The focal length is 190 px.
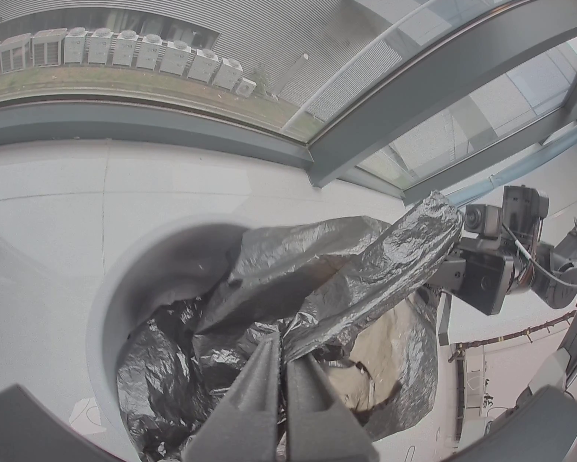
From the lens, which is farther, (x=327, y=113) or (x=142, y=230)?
(x=327, y=113)

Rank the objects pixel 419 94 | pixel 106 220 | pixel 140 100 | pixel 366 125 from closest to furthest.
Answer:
pixel 106 220, pixel 140 100, pixel 419 94, pixel 366 125

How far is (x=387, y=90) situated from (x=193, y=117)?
0.58 metres

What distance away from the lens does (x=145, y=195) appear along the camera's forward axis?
1.100ft

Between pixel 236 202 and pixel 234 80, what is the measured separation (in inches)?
12.73

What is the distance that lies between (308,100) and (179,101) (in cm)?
37.9

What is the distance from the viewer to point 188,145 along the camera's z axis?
0.44 meters

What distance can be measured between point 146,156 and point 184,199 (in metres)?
0.14

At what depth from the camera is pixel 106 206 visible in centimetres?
27.5

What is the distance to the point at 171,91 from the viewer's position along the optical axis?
1.203 ft

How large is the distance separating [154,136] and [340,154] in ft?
1.87

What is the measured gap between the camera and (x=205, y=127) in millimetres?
445

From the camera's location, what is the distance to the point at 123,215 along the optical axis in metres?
0.29

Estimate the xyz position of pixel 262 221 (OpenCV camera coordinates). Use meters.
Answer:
(-0.071, -0.025, 0.518)

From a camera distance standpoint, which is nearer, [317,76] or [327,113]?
[317,76]

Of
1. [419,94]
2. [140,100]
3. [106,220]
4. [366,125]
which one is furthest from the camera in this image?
[366,125]

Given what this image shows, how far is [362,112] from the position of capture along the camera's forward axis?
561 millimetres

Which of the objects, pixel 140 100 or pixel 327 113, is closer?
pixel 140 100

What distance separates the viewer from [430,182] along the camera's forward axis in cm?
156.6

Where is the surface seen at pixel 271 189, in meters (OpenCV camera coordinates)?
(-0.051, -0.129, 0.591)

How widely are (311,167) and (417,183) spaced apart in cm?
145.6

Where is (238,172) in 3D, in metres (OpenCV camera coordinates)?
(-0.140, -0.168, 0.528)

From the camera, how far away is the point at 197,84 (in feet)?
1.25
